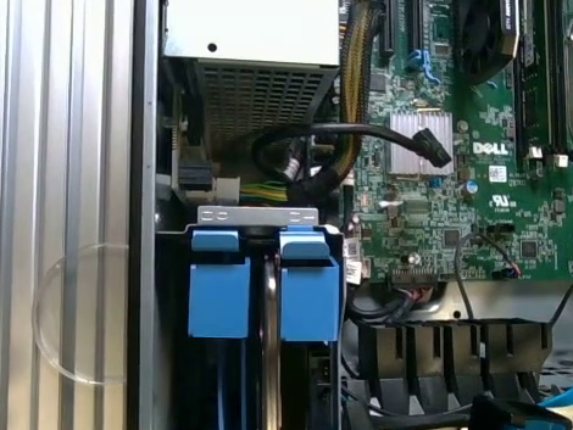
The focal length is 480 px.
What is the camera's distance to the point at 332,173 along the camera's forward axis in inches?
9.72

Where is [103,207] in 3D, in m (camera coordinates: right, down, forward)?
(-0.123, -0.005, 0.326)

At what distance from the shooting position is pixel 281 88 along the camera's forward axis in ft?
0.645

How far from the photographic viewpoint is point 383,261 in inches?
12.50

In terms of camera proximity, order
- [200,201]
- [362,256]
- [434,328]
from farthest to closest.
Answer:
[362,256]
[434,328]
[200,201]

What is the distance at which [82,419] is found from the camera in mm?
310

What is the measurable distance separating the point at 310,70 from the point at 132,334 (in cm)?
11.1

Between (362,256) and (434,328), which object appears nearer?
(434,328)

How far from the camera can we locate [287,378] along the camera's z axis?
0.555ft

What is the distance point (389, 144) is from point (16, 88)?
253 millimetres

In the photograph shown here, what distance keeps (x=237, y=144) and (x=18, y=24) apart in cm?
18.4

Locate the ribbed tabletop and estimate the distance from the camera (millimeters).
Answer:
(22, 119), 327 millimeters

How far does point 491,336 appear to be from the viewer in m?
0.245

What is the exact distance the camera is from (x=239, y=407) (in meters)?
0.200

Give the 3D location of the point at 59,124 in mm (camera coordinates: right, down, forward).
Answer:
(-153, -61, 329)

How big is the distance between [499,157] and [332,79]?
199mm

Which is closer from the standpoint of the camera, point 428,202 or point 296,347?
point 296,347

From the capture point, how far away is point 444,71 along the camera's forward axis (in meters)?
0.336

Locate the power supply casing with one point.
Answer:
[255,0]
